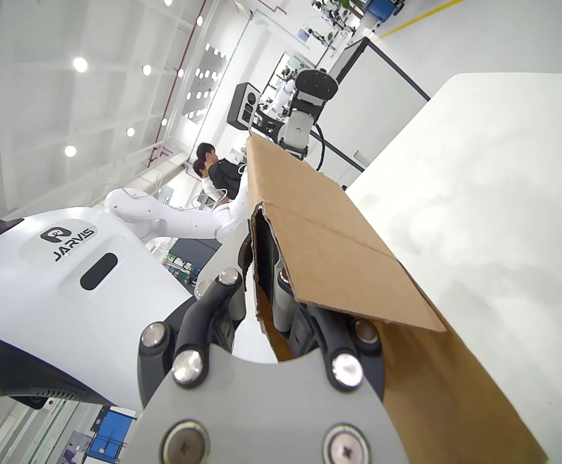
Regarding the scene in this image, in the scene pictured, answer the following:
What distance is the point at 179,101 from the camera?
5889 mm

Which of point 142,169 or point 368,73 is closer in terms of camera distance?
point 368,73

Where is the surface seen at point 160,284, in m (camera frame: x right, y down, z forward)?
(-0.201, 0.110, 0.393)

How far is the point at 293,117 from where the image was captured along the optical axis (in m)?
0.334

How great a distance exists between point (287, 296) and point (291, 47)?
717.3 centimetres

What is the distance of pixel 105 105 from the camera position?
4032 mm

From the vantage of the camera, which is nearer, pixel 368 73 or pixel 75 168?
pixel 368 73

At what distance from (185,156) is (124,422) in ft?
21.737

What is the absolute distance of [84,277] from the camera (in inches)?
11.65

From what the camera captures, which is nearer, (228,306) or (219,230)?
(228,306)

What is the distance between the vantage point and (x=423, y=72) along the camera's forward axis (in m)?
1.886

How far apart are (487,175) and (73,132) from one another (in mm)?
5369

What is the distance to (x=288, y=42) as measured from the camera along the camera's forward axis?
5320 mm

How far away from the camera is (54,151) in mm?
3486

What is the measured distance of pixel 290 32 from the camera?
5.184 m

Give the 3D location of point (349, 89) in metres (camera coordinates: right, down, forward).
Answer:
(0.314, -0.529, 0.789)

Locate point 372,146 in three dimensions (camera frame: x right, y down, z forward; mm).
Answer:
(453, -346, 895)

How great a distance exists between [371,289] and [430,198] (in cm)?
44.8

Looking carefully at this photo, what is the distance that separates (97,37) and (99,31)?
4.16 inches

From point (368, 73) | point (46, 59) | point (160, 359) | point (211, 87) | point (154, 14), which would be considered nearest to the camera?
point (160, 359)

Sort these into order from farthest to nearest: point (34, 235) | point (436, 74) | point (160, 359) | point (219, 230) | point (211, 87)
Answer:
point (211, 87)
point (436, 74)
point (219, 230)
point (34, 235)
point (160, 359)

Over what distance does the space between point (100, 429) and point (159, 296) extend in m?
5.919

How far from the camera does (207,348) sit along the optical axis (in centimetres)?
6.4
